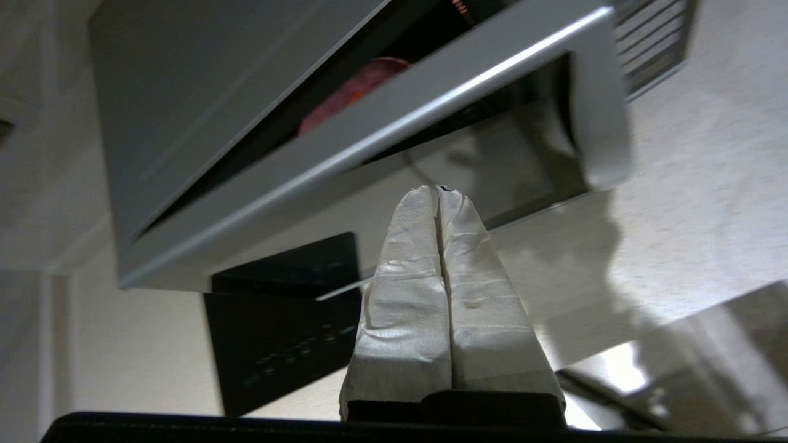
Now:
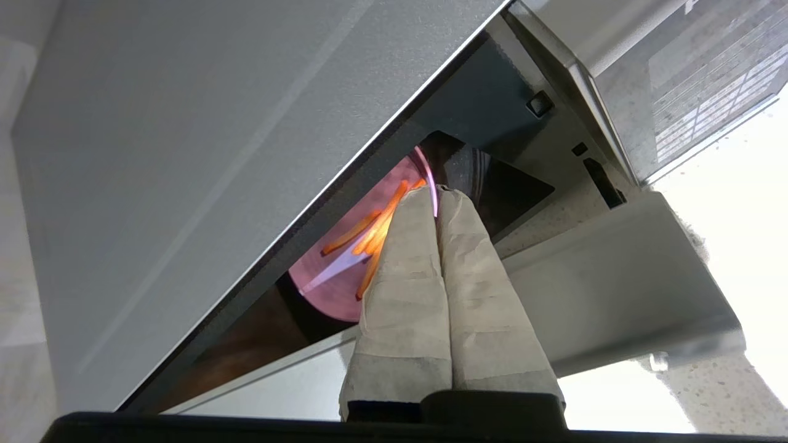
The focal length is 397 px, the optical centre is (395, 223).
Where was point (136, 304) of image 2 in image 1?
[217, 105]
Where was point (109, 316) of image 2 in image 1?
[184, 125]
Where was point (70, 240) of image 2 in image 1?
[143, 88]
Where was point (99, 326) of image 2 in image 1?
[171, 137]
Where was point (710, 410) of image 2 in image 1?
[632, 295]
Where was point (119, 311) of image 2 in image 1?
[197, 116]
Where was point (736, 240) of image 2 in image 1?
[661, 166]
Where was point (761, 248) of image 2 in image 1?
[677, 172]
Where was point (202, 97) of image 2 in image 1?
out of view
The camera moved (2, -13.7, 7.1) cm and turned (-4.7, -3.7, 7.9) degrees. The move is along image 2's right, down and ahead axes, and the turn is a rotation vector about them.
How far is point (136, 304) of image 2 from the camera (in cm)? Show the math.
In image 1: (217, 105)
Lens distortion: small
Without the rotation = (217, 105) rotated by (4.7, 3.7, -7.9) degrees = (226, 97)
Disparity in y = 97 - 304 = -207 px
Pixels from centre = 97 - 223 = -126 px
Depth = (focal length × move down - pixels from centre × move ahead) / disparity = (397 × (-13.7) - (-126) × 7.1) / (-207) = (-5438.9 - (-894.6)) / (-207) = -4544.3 / (-207) = 22.0 cm
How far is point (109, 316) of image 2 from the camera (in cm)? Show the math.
In image 1: (184, 125)
Lens distortion: small
Without the rotation = (184, 125) rotated by (4.7, 3.7, -7.9) degrees = (198, 122)
Disparity in y = 122 - 316 = -194 px
Pixels from centre = 122 - 223 = -101 px
Depth = (focal length × move down - pixels from centre × move ahead) / disparity = (397 × (-13.7) - (-101) × 7.1) / (-194) = (-5438.9 - (-717.1)) / (-194) = -4721.8 / (-194) = 24.3 cm
